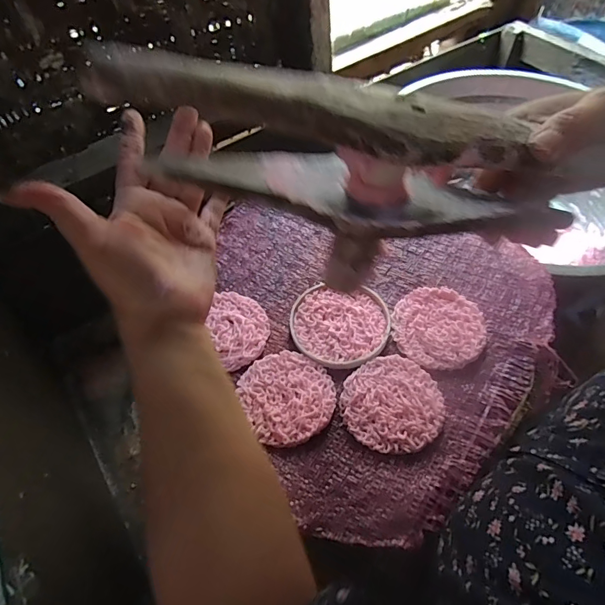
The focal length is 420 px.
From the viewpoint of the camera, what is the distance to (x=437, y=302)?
382 millimetres

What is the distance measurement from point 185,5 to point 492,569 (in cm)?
73.4

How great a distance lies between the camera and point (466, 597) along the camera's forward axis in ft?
0.719

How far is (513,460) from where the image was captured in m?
0.280

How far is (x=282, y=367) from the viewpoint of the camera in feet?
1.161

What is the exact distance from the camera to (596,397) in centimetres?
28.4

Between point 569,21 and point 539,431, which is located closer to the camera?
point 539,431

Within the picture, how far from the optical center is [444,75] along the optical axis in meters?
0.670

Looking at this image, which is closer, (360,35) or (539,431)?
(539,431)

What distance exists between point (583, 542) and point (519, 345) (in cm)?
18.4

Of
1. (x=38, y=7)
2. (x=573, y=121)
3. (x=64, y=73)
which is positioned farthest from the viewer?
(x=64, y=73)

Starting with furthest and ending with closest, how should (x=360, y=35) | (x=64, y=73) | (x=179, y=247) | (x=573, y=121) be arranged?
(x=360, y=35) > (x=64, y=73) > (x=179, y=247) > (x=573, y=121)

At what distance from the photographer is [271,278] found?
1.358 feet

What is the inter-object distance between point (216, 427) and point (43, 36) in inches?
22.92

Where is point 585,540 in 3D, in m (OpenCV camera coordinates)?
(0.130, 0.110, 0.192)

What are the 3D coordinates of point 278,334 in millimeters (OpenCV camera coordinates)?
(-22, 29, 381)

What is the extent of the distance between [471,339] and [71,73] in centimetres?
62.4

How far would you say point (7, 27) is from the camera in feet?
1.673

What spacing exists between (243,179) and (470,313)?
23.8cm

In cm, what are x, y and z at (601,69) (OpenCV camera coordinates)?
(48.1, -37.5, 67.2)

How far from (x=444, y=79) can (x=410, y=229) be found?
563mm

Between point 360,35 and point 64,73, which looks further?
point 360,35

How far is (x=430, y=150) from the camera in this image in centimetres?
20.3
